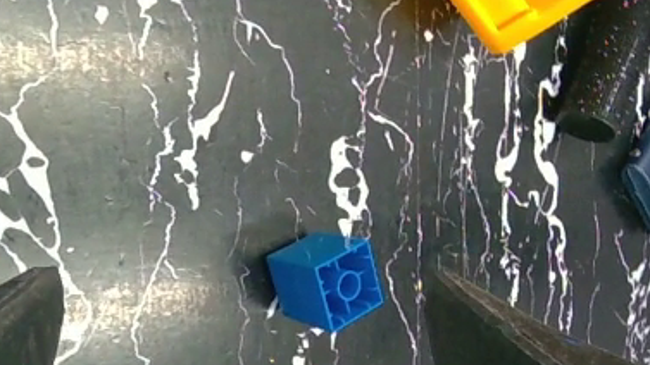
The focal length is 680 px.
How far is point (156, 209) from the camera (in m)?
0.293
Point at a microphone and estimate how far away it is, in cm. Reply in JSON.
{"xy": [626, 16], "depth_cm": 42.5}
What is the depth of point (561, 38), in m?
0.440
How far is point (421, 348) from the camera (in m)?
0.389
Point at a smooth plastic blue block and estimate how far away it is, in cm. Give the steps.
Pixel: (323, 276)
Edges: (278, 295), (374, 268)
Size in the image = √((374 - 278)² + (295 - 268)²) = 100 px
Real size ≈ 4.7 cm
Depth = focal length · real size / size in the image = 680 · 4.7 / 100 = 32.0 cm
